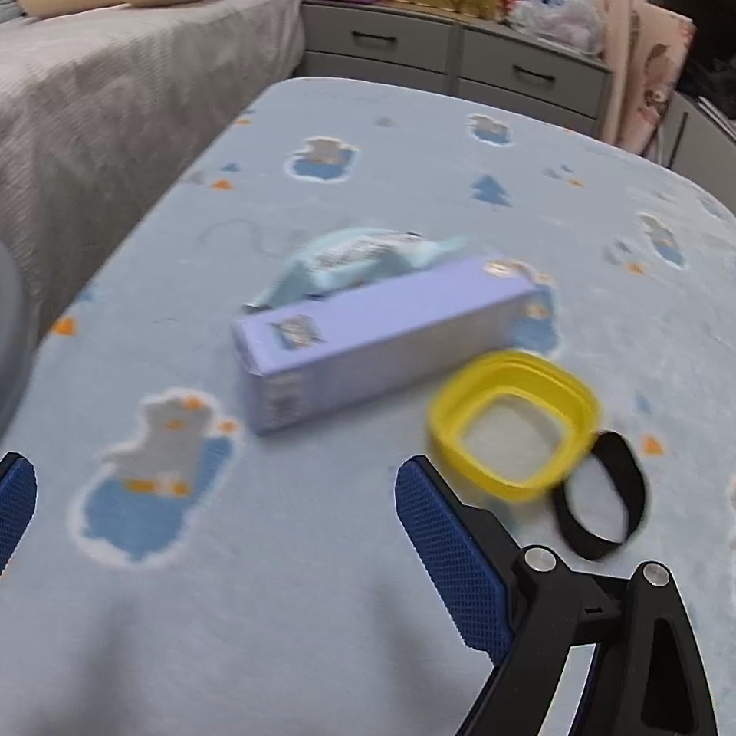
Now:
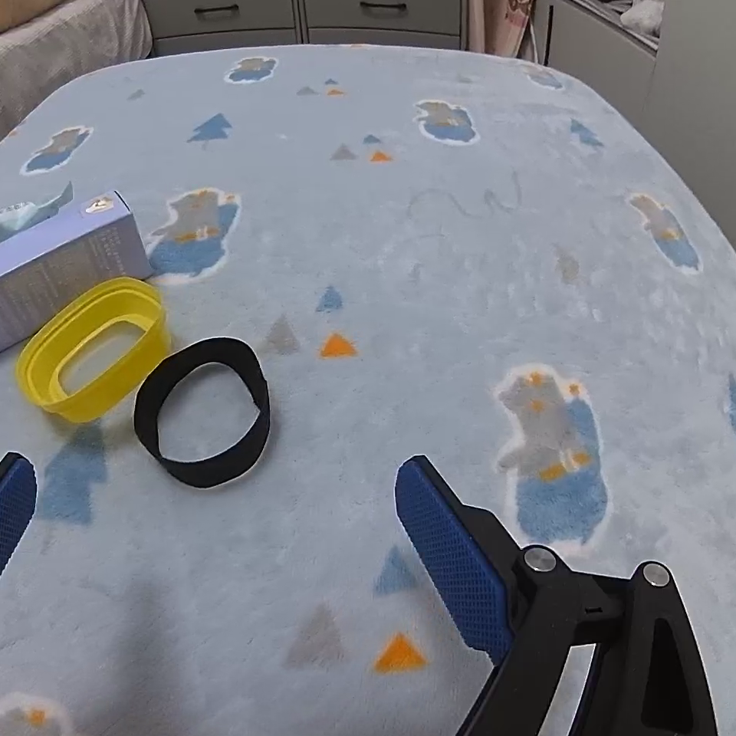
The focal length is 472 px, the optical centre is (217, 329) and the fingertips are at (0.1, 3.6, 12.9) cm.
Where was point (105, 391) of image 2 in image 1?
[554, 472]
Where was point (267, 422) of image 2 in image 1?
[639, 510]
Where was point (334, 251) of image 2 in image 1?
[633, 357]
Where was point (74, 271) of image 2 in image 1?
[478, 332]
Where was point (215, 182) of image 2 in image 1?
[522, 256]
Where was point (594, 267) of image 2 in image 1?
out of view
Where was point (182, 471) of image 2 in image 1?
[588, 546]
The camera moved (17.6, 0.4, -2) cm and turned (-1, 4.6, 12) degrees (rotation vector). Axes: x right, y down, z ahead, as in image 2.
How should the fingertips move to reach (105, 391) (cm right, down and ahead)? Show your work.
In image 1: (554, 472)
Lens distortion: too large to triangulate
Depth ≈ 17.8 cm
Right of the camera = (x - centre x) * depth / focal length = (105 - 217) * 17.8 / 472 = -4.2 cm
Down from the camera = (y - centre y) * depth / focal length = (391 - 329) * 17.8 / 472 = 2.3 cm
Offset = (right, down, depth) - fingertips = (-4.2, 2.3, 17.8) - (0.1, 3.6, 12.9) = (-4.3, -1.3, 4.9) cm
Between the fingers? no
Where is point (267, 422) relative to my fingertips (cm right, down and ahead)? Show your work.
In image 1: (639, 510)
Lens distortion: too large to triangulate
Depth ≈ 17.7 cm
Right of the camera = (x - centre x) * depth / focal length = (267 - 217) * 17.7 / 472 = 1.9 cm
Down from the camera = (y - centre y) * depth / focal length = (422 - 329) * 17.7 / 472 = 3.5 cm
Offset = (right, down, depth) - fingertips = (1.9, 3.5, 17.7) - (0.1, 3.6, 12.9) = (1.8, -0.1, 4.8) cm
Between the fingers? no
